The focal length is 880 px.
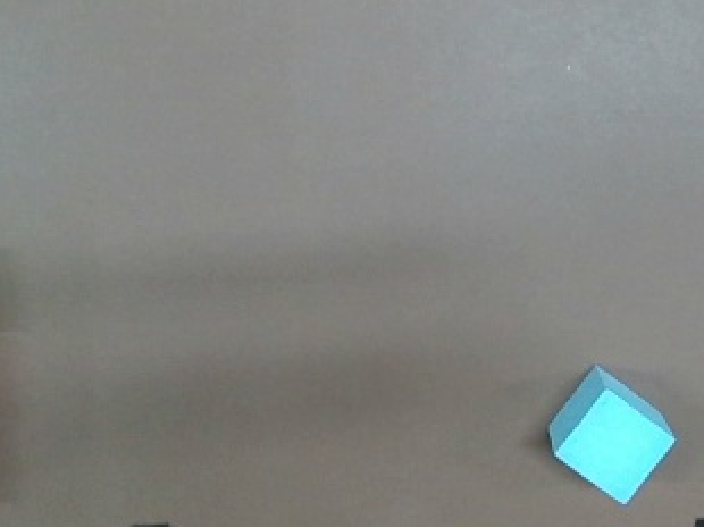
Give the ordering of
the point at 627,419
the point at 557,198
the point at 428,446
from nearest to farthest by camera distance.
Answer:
the point at 627,419 < the point at 557,198 < the point at 428,446

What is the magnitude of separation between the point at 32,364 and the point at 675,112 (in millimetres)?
498

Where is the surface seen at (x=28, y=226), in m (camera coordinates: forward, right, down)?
(0.669, -0.226, -0.028)

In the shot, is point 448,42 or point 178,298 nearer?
point 448,42

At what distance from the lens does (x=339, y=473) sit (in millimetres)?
667

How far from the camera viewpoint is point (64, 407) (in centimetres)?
68.8

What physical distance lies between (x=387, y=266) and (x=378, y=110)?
0.112m

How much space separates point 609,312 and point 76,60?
1.370 feet

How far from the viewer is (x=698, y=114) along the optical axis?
587 mm

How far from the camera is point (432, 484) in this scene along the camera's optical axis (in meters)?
0.658

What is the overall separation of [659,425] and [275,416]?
27.6 cm

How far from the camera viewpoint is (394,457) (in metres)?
0.659

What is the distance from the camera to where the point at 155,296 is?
665 mm

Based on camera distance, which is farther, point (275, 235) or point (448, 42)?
point (275, 235)

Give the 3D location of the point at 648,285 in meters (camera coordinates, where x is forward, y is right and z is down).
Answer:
(0.612, 0.214, 0.016)

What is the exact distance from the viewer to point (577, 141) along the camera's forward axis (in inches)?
23.73

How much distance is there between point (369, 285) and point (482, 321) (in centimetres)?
8.6

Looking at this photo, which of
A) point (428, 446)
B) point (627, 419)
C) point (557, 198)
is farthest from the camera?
point (428, 446)

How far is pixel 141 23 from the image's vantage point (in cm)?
63.4

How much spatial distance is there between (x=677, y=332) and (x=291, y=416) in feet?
0.946

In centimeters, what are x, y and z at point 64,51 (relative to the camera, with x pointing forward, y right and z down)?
(64.5, -19.7, -14.9)

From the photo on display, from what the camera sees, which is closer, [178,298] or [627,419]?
[627,419]

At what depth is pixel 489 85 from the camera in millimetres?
605
